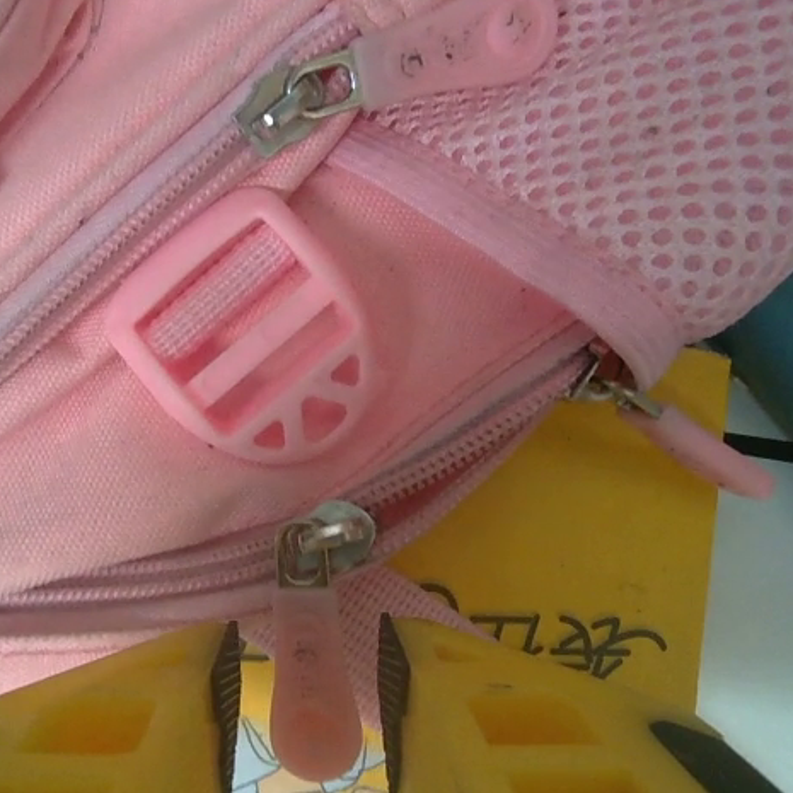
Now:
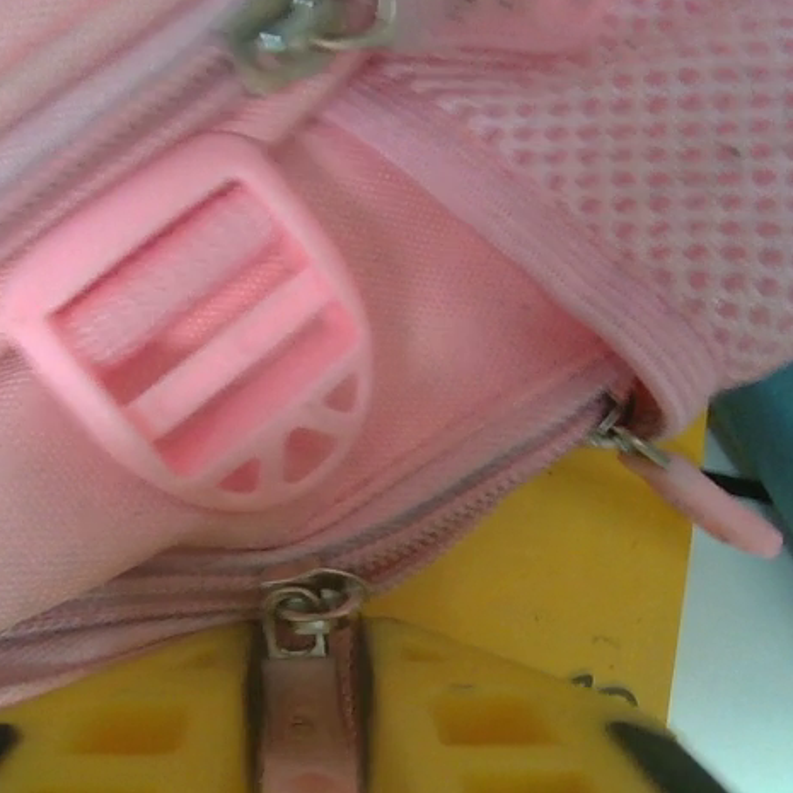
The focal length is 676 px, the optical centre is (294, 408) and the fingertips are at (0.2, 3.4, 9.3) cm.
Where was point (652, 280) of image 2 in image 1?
[591, 247]
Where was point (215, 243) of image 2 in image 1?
[244, 266]
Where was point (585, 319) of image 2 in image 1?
[538, 287]
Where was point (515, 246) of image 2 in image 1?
[475, 236]
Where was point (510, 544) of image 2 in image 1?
[535, 502]
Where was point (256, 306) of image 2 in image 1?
[276, 309]
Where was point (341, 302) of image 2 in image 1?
[339, 301]
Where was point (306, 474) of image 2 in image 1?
[327, 434]
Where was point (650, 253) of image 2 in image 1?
[589, 225]
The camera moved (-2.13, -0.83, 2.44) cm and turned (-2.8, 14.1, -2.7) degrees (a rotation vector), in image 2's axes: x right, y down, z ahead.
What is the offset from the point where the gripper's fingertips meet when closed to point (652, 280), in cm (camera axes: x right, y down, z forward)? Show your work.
Match in image 1: (591, 247)
Lens distortion: small
Corrected for the turn = (591, 247) rotated by (2.8, -14.1, 2.7) degrees = (418, 234)
Disparity in x = 418 - 652 = -234 px
Pixels from centre = 418 - 294 = 124 px
Depth = (focal length × move right - pixels from centre × move ahead) / disparity = (676 × (-2.13) - 124 × 2.44) / (-234) = (-1439.88 - 302.56) / (-234) = -1742.44 / (-234) = 7.4 cm
Right of the camera = (x - centre x) × depth / focal length = (652 - 294) × 7.4 / 676 = 3.9 cm
Down from the camera = (y - centre y) × depth / focal length = (280 - 408) × 7.4 / 676 = -1.4 cm
Offset = (right, down, depth) - fingertips = (3.9, -1.4, 7.4) - (0.2, 3.4, 9.3) = (3.7, -4.8, -1.9) cm
Between the fingers? no
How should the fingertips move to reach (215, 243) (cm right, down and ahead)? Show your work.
Match in image 1: (244, 266)
Lens distortion: small
Corrected for the turn = (244, 266) rotated by (2.8, -14.1, 2.7) degrees = (77, 217)
Disparity in x = 77 - 215 = -138 px
Pixels from centre = 77 - 294 = -217 px
Depth = (focal length × move right - pixels from centre × move ahead) / disparity = (676 × (-2.13) - (-217) × 2.44) / (-138) = (-1439.88 - (-529.48)) / (-138) = -910.4 / (-138) = 6.6 cm
Right of the camera = (x - centre x) × depth / focal length = (215 - 294) × 6.6 / 676 = -0.8 cm
Down from the camera = (y - centre y) × depth / focal length = (243 - 408) × 6.6 / 676 = -1.6 cm
Offset = (right, down, depth) - fingertips = (-0.8, -1.6, 6.6) - (0.2, 3.4, 9.3) = (-1.0, -5.0, -2.7) cm
Between the fingers? no
